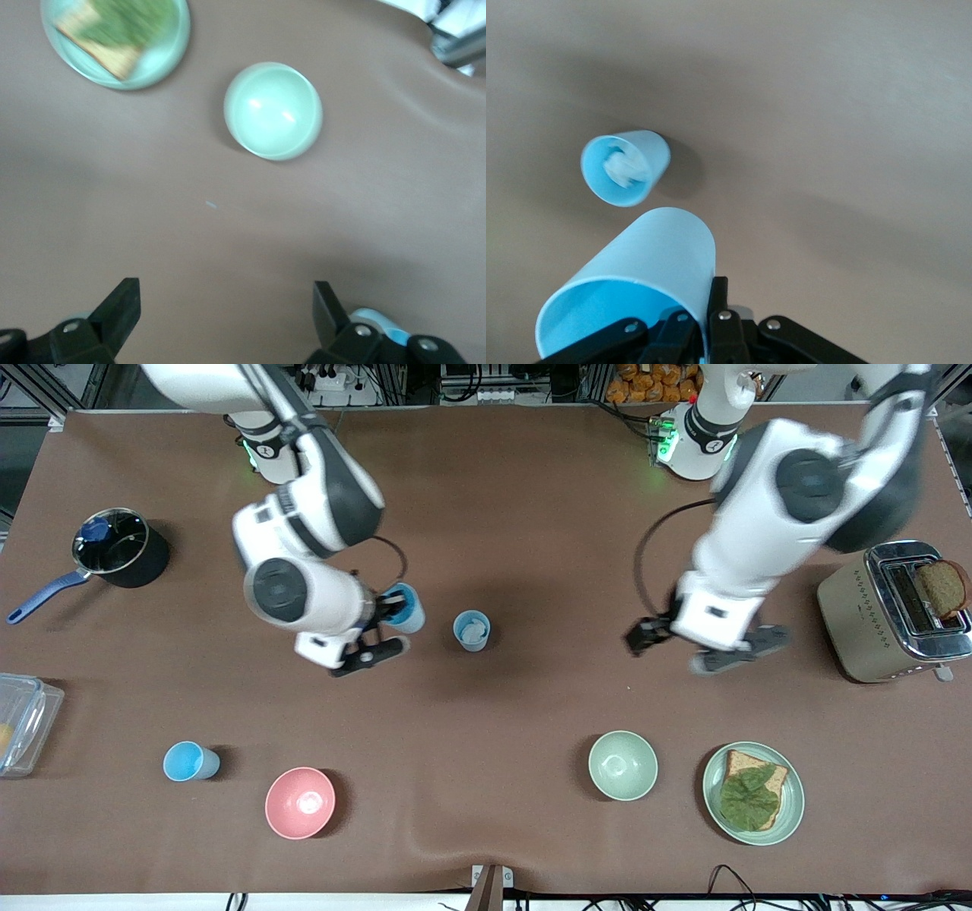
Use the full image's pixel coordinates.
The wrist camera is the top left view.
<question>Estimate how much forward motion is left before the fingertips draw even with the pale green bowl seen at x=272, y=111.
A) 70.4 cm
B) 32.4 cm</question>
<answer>B</answer>
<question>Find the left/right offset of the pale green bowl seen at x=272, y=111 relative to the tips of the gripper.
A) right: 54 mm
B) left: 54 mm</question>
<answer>A</answer>
